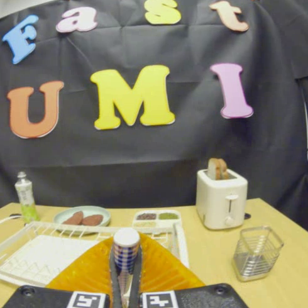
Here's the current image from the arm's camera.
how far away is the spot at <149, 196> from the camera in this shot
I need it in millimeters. Approximately 864mm
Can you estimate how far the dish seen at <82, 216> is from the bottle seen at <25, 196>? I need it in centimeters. Approximately 21.1cm
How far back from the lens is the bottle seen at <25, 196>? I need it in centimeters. Approximately 56.0cm
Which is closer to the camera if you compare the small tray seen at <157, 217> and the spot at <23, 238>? The spot at <23, 238>
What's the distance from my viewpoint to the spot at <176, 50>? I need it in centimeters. Approximately 83.6cm
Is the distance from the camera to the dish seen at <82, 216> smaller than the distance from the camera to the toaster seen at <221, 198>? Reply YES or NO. NO
